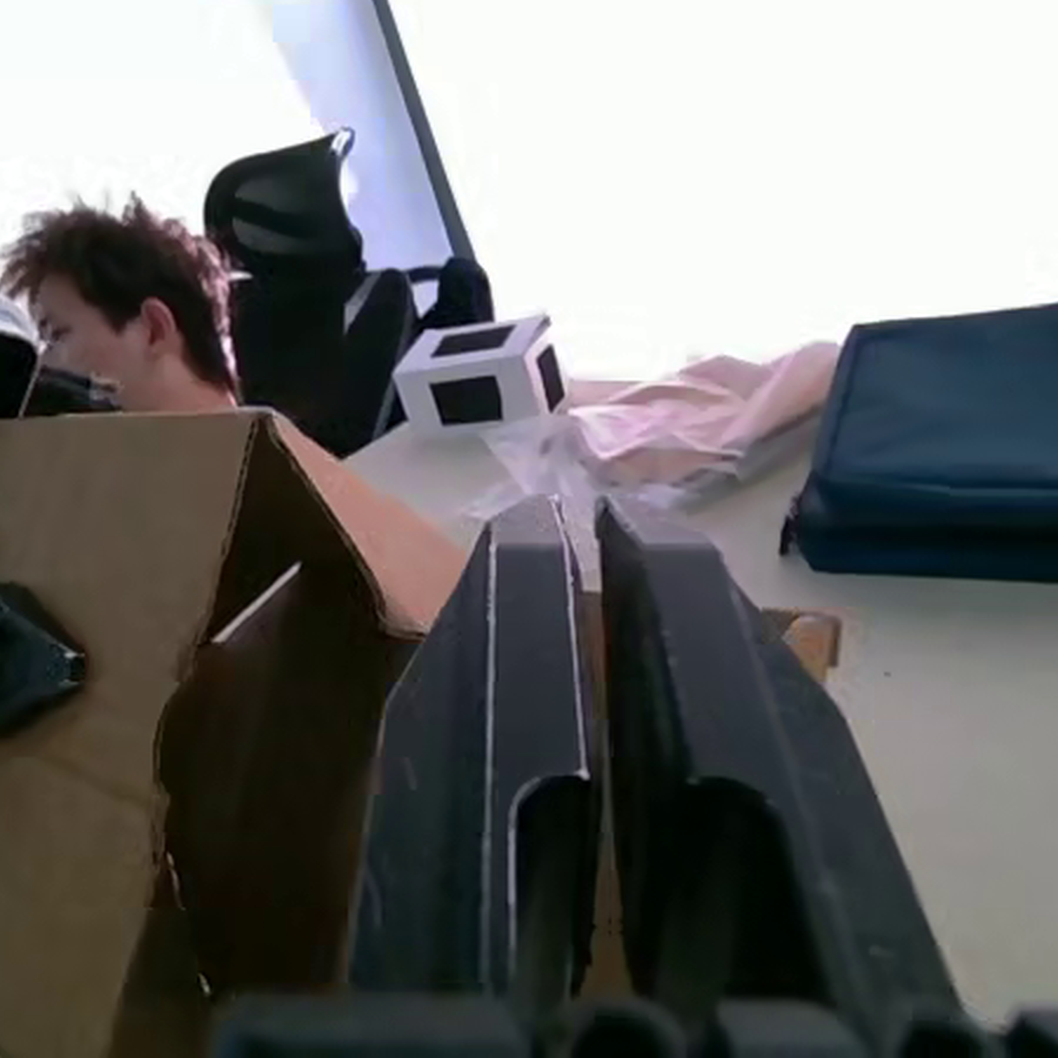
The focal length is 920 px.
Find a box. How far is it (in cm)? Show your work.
Position in the image: (469, 377)
Edge pixels: (399, 387), (557, 365)
Span in the image = √((557 − 399)² + (387 − 365)²) = 160 px
Physical span ≈ 13.6 cm
Distance = focal length × physical span ÷ span in the image = 920 × 13.6 ÷ 160 = 78.2 cm
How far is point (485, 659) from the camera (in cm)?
6.9
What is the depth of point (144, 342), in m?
0.927
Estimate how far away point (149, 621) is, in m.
0.135
